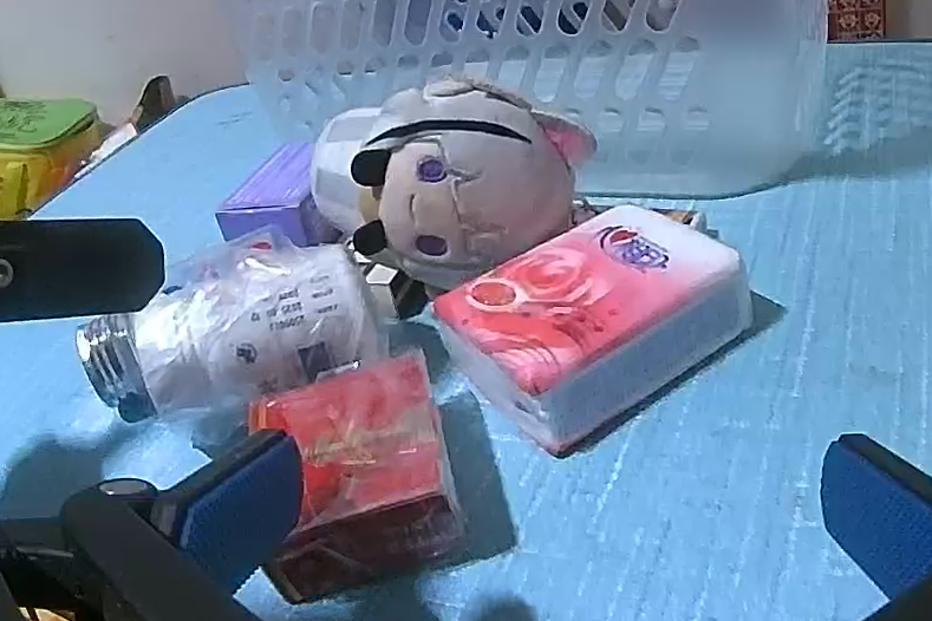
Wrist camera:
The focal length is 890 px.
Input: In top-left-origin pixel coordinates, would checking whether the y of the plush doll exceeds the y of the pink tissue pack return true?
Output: no
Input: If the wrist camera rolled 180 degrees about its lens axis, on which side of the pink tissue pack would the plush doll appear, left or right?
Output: right
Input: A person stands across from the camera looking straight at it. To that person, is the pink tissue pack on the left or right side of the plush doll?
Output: left
